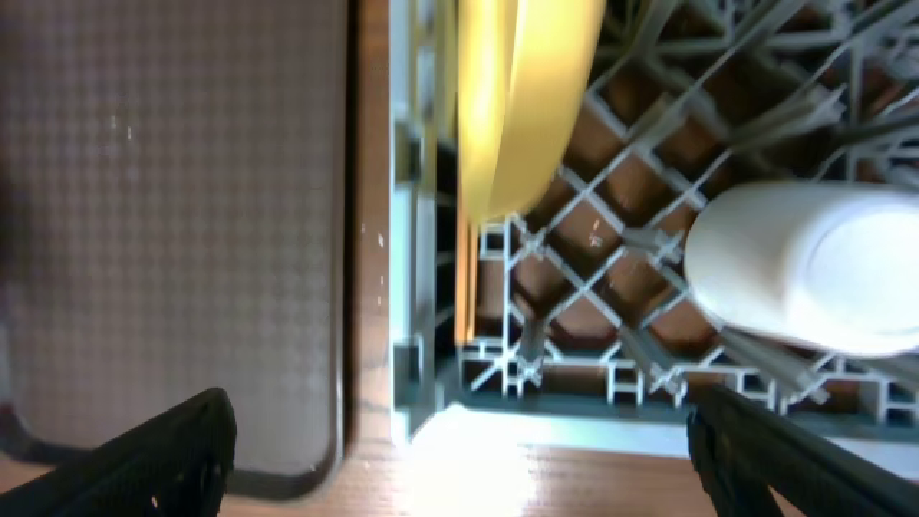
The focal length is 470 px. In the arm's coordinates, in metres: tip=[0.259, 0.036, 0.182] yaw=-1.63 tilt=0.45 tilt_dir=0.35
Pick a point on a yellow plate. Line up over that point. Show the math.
Yellow plate: pixel (517, 86)
Spot straight below the gripper: (514, 310)
Gap right in the image ≈ 0.010 m
Gap up in the image ≈ 0.077 m
Image right, in the arm's axes = (cos(yaw), sin(yaw)) = (cos(-1.63), sin(-1.63)) = (-0.059, -0.998)
Image up, in the arm's axes = (-sin(yaw), cos(yaw)) = (0.998, -0.059)
Move = gap right · image right + gap up · image up = 0.010 · (-0.059, -0.998) + 0.077 · (0.998, -0.059) = (0.076, -0.015) m
New position = tip + move = (0.259, 0.036) + (0.076, -0.015) = (0.335, 0.021) m
Length of the move = √(0.076² + (-0.015)²) = 0.077 m
Already lined up (within 0.02 m)? 0.077 ≥ 0.02, so no
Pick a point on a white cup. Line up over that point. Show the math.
White cup: pixel (812, 266)
Spot straight below the gripper: (514, 310)
Gap right in the image ≈ 0.107 m
Gap up in the image ≈ 0.030 m
Image right, in the arm's axes = (cos(yaw), sin(yaw)) = (cos(-1.63), sin(-1.63)) = (-0.059, -0.998)
Image up, in the arm's axes = (-sin(yaw), cos(yaw)) = (0.998, -0.059)
Move = gap right · image right + gap up · image up = 0.107 · (-0.059, -0.998) + 0.030 · (0.998, -0.059) = (0.024, -0.109) m
New position = tip + move = (0.259, 0.036) + (0.024, -0.109) = (0.283, -0.073) m
Length of the move = √(0.024² + (-0.109)²) = 0.112 m
Already lined up (within 0.02 m)? 0.112 ≥ 0.02, so no
